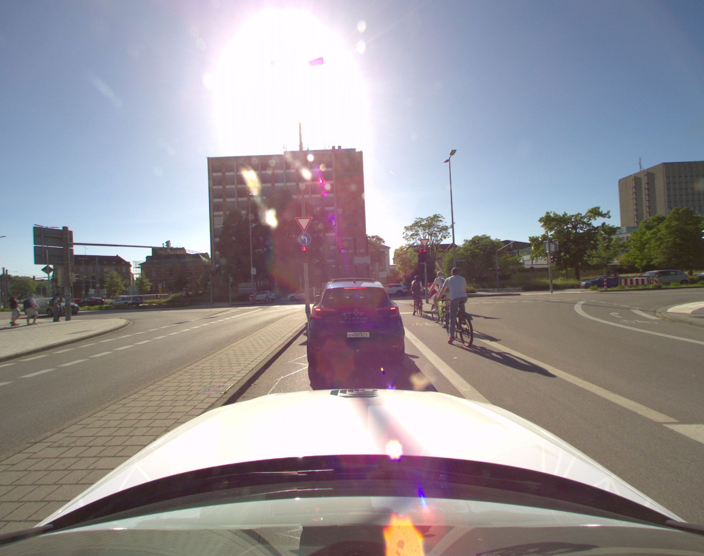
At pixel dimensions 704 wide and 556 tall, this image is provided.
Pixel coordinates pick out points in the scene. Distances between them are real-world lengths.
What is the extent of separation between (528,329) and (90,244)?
1064 inches

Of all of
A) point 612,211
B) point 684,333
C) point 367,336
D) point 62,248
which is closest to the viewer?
point 367,336

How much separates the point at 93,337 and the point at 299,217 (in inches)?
363

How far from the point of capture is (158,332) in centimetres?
1050

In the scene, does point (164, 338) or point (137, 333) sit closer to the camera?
point (164, 338)

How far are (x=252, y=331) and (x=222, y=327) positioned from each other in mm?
1903

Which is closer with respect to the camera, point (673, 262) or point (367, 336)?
point (367, 336)

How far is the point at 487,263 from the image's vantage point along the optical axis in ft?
135

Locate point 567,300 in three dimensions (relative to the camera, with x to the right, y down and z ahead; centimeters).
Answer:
(1165, 120, 1575)

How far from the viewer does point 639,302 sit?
1333 cm

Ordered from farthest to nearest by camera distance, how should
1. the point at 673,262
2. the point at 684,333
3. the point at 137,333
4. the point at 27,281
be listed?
1. the point at 27,281
2. the point at 673,262
3. the point at 137,333
4. the point at 684,333

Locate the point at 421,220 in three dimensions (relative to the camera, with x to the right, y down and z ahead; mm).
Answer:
(15742, -13036, 66163)

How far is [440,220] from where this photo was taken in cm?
6524

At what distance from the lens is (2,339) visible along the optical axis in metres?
11.3

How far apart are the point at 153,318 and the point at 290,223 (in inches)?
1672

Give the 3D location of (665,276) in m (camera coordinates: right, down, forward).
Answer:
(27.49, -0.13, 25.69)

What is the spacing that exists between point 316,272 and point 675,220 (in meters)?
60.6

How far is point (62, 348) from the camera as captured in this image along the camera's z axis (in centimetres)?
845

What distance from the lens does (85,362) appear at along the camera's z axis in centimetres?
628

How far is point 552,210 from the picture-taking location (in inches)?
1809

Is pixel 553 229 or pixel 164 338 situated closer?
pixel 164 338

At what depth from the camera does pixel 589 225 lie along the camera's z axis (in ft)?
152

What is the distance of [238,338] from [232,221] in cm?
4756
